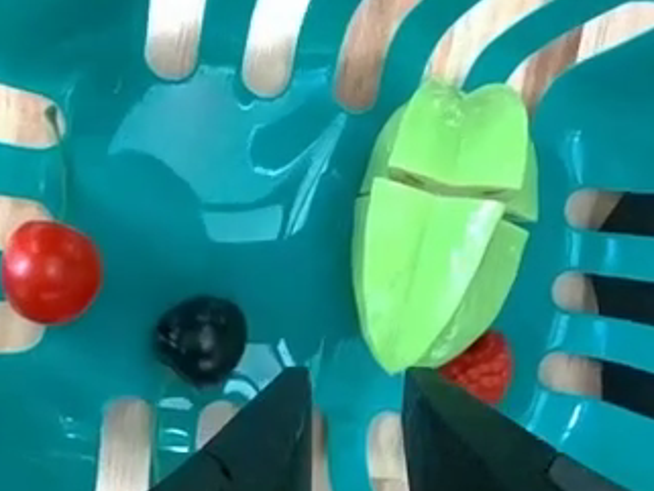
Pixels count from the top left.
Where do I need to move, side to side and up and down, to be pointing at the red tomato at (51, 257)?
7.2 cm to the left and 0.8 cm up
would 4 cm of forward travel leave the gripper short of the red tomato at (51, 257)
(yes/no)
yes
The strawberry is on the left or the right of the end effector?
right
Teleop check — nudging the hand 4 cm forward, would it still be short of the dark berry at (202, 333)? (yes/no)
yes
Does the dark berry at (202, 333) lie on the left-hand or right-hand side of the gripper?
left
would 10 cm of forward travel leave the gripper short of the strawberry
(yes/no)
no
